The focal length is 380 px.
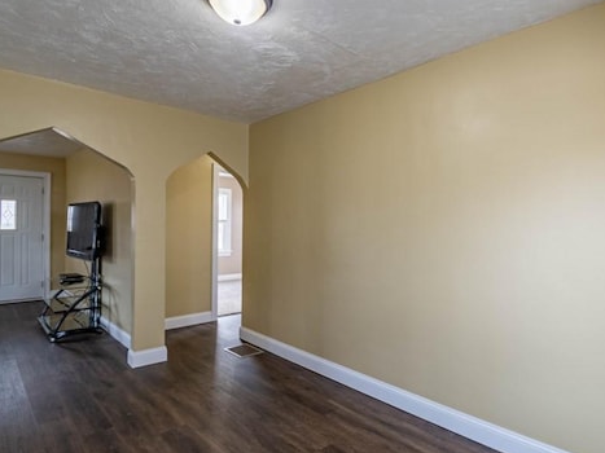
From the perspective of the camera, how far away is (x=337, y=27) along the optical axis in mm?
2288

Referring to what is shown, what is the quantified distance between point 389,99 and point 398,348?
1.96m

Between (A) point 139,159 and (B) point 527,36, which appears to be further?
(A) point 139,159

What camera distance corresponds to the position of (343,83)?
3188 millimetres

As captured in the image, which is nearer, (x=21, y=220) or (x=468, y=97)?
(x=468, y=97)

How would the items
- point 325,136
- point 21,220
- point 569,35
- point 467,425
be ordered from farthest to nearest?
1. point 21,220
2. point 325,136
3. point 467,425
4. point 569,35

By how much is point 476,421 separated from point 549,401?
504mm

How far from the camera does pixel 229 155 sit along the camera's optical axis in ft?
14.5

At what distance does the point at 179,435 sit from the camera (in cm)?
258

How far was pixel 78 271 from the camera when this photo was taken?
6351 mm

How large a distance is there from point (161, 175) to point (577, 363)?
146 inches

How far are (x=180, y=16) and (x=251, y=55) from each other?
0.58 metres

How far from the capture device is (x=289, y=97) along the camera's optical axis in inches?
140

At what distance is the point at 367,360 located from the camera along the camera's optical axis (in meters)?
3.16

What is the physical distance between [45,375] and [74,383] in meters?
0.39

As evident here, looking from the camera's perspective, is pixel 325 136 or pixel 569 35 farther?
pixel 325 136

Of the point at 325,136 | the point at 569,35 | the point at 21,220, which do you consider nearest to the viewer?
the point at 569,35

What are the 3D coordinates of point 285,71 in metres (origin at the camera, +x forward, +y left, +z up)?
(2.96, 0.12, 1.18)

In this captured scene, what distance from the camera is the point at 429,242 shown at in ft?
8.93

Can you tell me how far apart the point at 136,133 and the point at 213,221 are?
6.29 feet

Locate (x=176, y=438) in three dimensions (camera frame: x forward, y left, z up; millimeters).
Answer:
(2546, 823, -1397)

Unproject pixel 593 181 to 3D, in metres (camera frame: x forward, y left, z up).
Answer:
(1.97, -1.56, 0.24)

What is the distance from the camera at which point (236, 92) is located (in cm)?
343
